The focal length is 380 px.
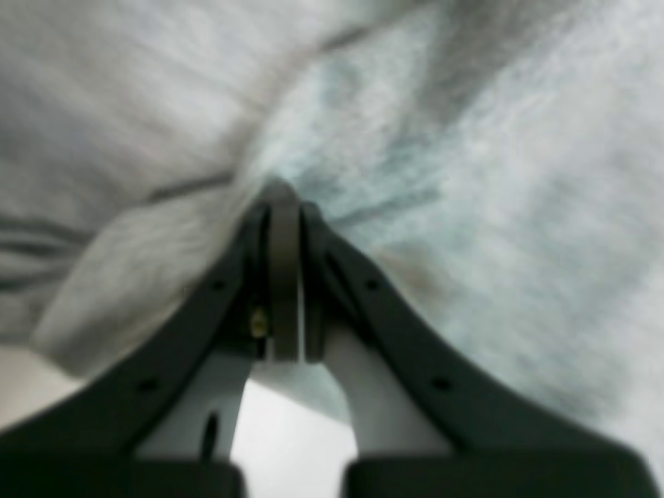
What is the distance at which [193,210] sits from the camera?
0.118 metres

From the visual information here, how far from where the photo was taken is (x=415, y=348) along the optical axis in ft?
0.220

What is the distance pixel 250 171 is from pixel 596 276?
4.99 inches

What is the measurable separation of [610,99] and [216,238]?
142 millimetres

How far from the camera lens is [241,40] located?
0.126m

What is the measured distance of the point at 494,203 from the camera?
13.7cm

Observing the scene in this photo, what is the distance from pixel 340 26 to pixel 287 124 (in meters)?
0.042

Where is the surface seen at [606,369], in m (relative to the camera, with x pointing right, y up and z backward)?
(0.098, -0.043, -0.145)

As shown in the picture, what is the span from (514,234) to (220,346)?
0.370 feet

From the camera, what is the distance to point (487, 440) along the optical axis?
2.01 inches

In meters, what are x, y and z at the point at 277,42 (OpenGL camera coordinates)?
(-0.019, 0.070, -0.127)

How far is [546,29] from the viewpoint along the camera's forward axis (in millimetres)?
128

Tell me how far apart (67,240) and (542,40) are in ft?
0.555

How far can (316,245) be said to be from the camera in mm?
95

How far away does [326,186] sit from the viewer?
11.9 cm

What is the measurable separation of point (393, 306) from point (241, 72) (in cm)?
9.7

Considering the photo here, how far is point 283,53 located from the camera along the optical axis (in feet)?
0.420

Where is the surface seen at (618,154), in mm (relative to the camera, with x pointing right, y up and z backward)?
(99, 33, -142)
